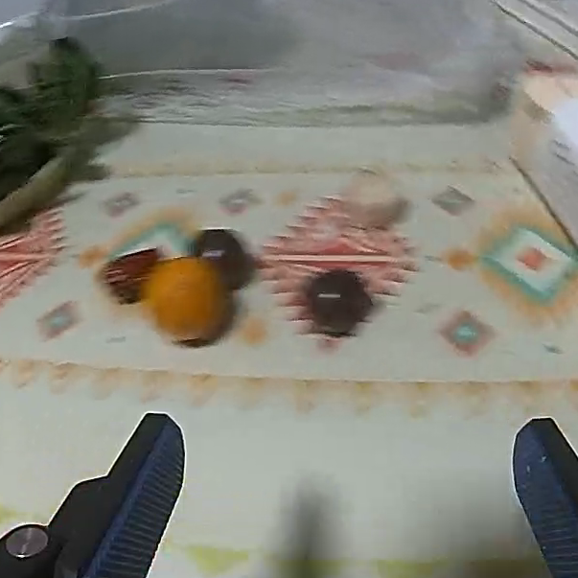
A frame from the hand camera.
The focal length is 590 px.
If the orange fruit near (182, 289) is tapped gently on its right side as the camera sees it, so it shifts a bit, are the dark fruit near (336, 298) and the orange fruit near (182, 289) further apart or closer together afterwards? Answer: Further apart
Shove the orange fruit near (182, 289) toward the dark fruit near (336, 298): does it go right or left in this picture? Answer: Right
